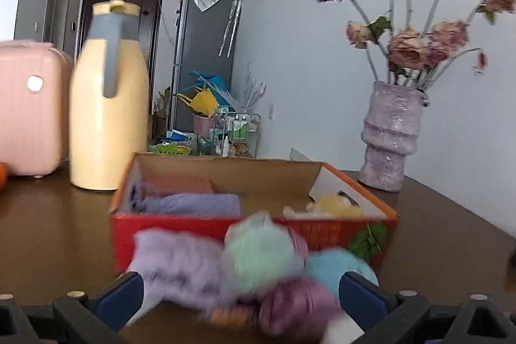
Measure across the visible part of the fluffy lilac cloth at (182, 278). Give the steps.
Actual size ≈ 6.5 cm
Edge pixels: (178, 304), (191, 234)
Size in the image = √((191 - 178)² + (304 - 234)²) = 71 px
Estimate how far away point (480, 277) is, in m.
0.38
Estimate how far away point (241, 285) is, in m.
0.25
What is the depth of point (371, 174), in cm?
70.7
